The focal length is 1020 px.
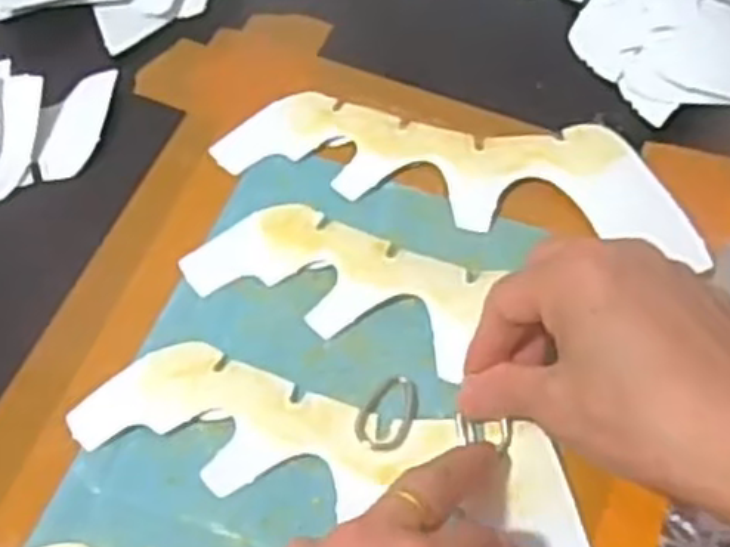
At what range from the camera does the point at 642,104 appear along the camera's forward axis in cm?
48.4

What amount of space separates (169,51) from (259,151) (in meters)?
0.08

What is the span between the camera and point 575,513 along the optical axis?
1.240ft

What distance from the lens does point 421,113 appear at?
48.9 centimetres

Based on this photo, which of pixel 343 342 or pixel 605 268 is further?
pixel 343 342

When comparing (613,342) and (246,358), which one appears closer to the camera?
(613,342)

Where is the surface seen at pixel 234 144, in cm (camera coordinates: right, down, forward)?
(-6.1, -6.0, 47.7)

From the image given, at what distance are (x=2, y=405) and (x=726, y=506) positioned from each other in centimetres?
27.3

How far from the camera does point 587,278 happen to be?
335 millimetres

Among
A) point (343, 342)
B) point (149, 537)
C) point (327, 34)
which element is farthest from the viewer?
point (327, 34)

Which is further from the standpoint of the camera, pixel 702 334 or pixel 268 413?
pixel 268 413

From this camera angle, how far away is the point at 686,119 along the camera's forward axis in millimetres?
474

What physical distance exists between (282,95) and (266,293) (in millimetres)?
116

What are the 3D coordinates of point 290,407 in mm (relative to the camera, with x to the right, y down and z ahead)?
(-29, 52, 399)

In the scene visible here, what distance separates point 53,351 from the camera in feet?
1.37

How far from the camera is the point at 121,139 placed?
482 millimetres

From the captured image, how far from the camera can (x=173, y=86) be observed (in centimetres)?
49.9

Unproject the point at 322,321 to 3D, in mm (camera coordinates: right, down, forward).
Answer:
(-17, 20, 424)

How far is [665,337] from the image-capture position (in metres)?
0.32

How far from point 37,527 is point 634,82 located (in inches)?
12.98

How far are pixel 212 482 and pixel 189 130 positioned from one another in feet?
0.59

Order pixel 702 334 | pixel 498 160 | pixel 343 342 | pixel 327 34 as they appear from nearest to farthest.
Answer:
pixel 702 334
pixel 343 342
pixel 498 160
pixel 327 34

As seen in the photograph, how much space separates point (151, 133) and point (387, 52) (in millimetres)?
126
